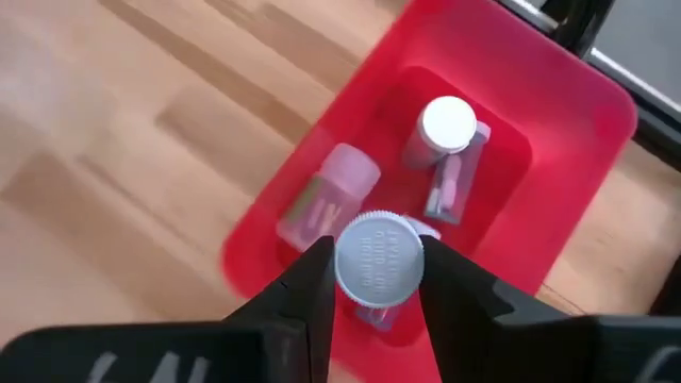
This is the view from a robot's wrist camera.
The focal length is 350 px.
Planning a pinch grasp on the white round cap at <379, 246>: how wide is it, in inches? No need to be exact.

1 in.

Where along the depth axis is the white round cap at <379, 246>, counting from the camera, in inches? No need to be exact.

4 in.

